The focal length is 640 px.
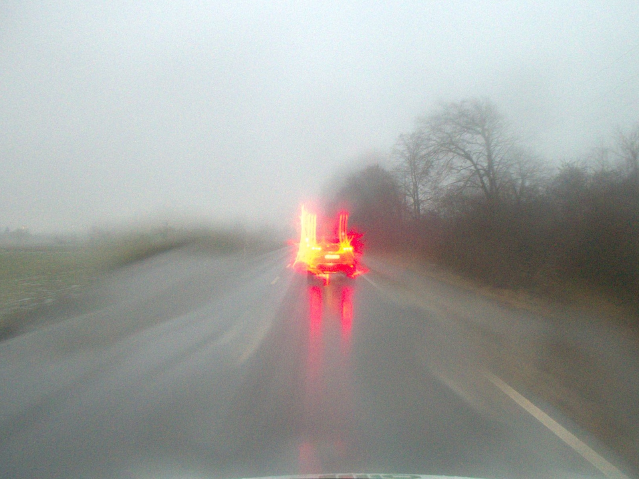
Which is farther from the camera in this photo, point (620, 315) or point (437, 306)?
point (437, 306)

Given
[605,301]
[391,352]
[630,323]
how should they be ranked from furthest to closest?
[605,301], [630,323], [391,352]

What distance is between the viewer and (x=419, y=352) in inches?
349

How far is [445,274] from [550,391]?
24653 mm

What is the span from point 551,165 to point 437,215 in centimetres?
689

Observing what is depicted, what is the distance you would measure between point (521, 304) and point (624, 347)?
590cm

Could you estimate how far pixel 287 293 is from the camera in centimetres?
2198

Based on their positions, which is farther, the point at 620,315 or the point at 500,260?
the point at 500,260

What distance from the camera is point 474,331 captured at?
1168 cm

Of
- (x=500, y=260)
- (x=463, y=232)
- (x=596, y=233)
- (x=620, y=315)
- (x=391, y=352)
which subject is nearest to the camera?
(x=391, y=352)

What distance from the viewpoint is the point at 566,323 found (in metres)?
13.7

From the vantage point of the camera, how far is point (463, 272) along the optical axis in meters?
29.7

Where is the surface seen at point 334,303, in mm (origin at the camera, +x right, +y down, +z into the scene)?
(530, 2081, 22101)

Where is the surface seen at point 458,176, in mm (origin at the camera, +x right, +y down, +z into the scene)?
(8539, -3695, 39469)

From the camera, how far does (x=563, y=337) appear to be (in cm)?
1126

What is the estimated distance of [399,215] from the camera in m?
57.2

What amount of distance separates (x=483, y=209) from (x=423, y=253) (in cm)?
1631

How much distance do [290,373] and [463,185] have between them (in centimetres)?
3352

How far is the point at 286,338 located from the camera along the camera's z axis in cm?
998

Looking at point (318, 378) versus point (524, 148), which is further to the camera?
point (524, 148)

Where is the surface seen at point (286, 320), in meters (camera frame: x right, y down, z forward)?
(-0.60, 1.44, 11.99)

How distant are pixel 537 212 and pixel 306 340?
14634 millimetres

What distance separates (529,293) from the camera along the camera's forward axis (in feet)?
63.4
